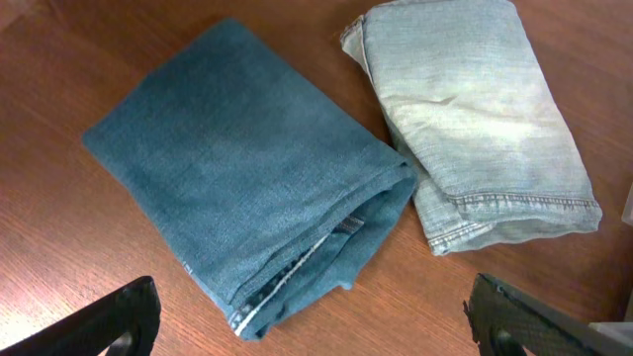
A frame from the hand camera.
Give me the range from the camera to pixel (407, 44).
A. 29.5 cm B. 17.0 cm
A
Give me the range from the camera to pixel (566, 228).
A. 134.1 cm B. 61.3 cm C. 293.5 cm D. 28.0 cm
D
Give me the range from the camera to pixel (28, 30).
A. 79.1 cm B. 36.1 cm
B
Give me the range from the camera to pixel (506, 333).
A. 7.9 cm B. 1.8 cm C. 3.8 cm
A
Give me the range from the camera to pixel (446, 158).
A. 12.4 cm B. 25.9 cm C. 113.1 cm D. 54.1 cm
B
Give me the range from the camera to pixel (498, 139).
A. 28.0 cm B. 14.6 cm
A
